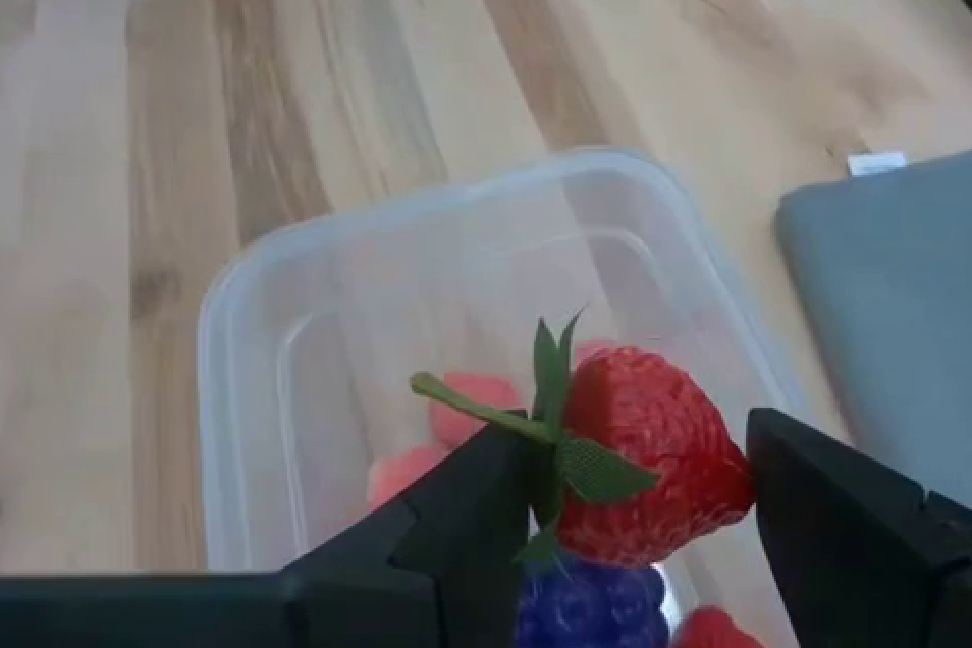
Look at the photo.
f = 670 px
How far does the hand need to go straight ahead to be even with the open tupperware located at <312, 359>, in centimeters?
That'd be 12.5 cm.
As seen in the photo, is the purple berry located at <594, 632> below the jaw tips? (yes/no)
Yes.
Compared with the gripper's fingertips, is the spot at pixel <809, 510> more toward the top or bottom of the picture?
The spot at pixel <809, 510> is nearer the bottom of the picture than the gripper's fingertips.
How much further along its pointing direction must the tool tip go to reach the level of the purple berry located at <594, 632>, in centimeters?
Close to 2.0 cm.
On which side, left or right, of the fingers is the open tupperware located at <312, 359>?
Left.
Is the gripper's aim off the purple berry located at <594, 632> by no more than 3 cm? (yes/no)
No
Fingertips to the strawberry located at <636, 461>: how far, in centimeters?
Close to 1.3 cm.
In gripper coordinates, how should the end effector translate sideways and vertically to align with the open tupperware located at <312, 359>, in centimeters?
Shift 10.8 cm left and 4.3 cm down.
